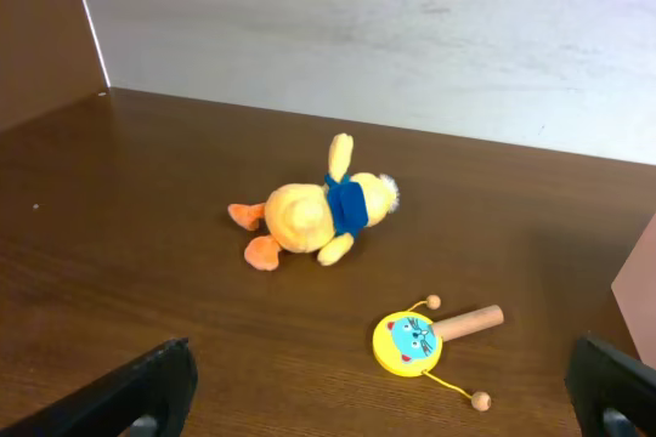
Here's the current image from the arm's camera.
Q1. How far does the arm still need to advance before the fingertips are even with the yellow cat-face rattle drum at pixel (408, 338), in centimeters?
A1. Approx. 14.6 centimeters.

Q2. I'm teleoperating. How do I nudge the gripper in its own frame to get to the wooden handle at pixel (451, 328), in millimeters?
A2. Measured from the fingertips in the tool frame, the wooden handle at pixel (451, 328) lies 51 millimeters to the right, 130 millimeters down and 157 millimeters forward.

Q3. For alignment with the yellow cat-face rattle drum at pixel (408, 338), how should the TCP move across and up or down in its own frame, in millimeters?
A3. Go 18 millimeters to the right and 128 millimeters down.

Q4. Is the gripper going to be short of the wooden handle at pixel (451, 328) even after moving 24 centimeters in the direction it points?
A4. no

